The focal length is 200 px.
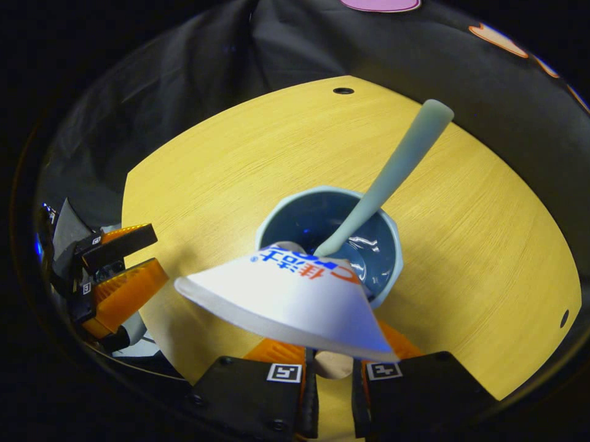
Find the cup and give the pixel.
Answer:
(332, 211)

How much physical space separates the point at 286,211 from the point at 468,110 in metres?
0.471

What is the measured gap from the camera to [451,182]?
0.267 m

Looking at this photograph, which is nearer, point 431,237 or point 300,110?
point 431,237

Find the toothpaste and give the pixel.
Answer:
(289, 301)

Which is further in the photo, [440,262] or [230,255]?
[230,255]

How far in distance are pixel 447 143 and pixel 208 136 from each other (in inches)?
22.29

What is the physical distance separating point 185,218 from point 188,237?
1.73 inches

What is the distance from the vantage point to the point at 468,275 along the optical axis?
0.192 metres

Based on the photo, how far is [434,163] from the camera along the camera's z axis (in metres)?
0.290

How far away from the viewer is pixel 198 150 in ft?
1.337

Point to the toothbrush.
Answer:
[396, 169]

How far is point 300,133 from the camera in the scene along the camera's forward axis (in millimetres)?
378

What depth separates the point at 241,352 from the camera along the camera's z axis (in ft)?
0.695

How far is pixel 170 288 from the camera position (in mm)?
277

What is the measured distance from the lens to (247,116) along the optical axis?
43.4 cm

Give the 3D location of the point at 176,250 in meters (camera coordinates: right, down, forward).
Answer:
(-0.220, 0.058, 0.309)

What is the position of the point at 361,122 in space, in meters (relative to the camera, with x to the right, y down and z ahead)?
(0.137, -0.252, 0.370)

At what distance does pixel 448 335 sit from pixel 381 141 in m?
0.406

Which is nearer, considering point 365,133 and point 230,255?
point 230,255
